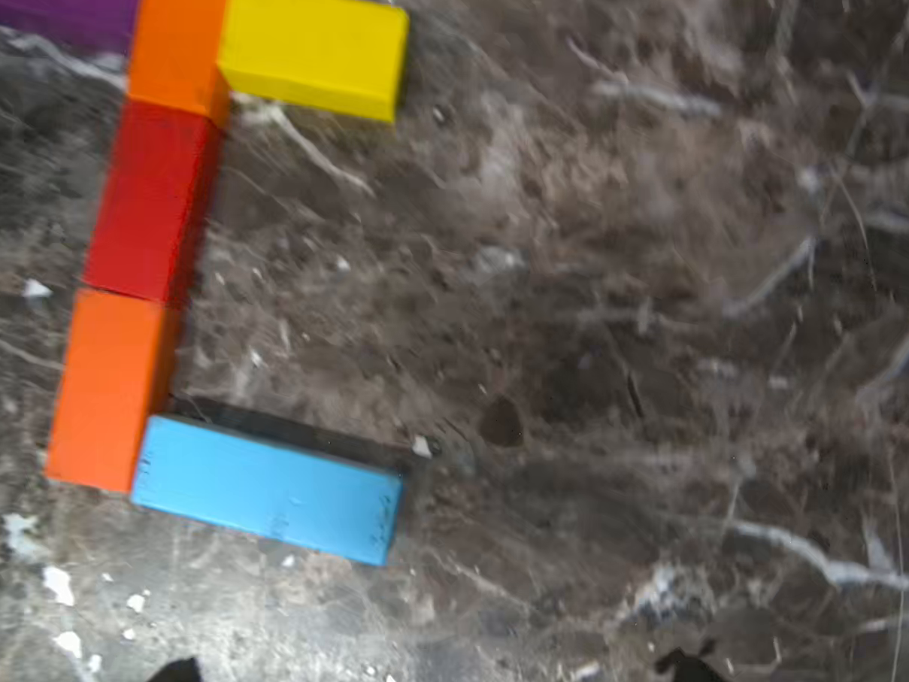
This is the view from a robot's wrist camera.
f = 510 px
Give an estimate of the overall length of the blue block near (315, 501). ~0.088 metres
Length of the red block near (165, 150)? ~0.061 metres
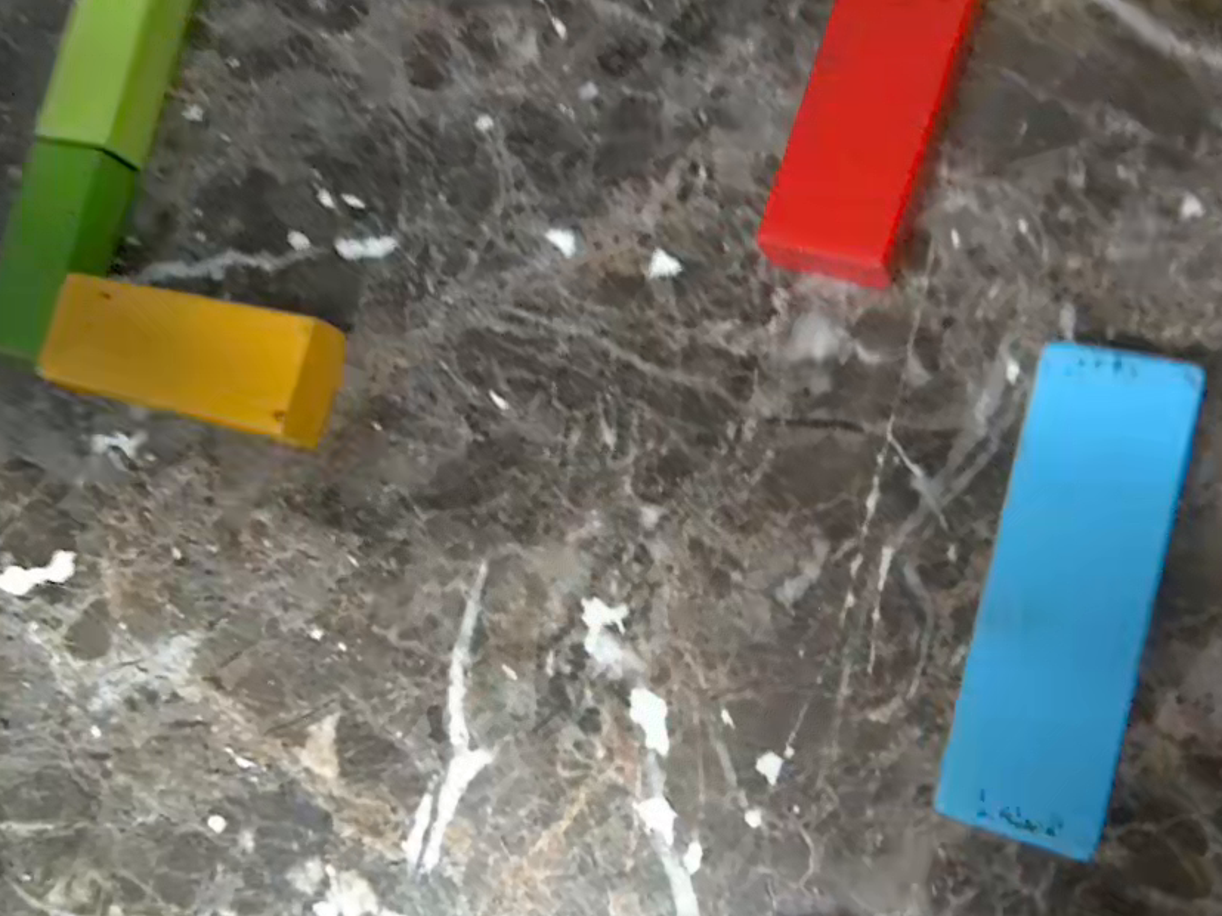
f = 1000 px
Give an estimate of the overall length of the cyan block near (1116, 402). ~0.086 metres
